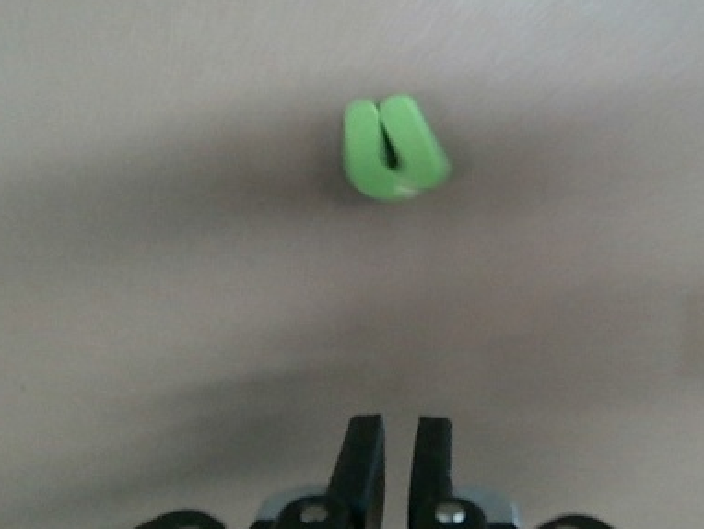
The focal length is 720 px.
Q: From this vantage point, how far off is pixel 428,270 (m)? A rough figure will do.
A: It's about 0.19 m away.
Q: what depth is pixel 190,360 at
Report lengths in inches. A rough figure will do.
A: 8 in.
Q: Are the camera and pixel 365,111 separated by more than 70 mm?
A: Yes
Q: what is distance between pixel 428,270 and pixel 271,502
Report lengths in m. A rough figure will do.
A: Looks like 0.08 m.
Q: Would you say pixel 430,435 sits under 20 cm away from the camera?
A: Yes
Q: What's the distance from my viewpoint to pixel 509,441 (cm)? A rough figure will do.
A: Estimated at 20 cm.
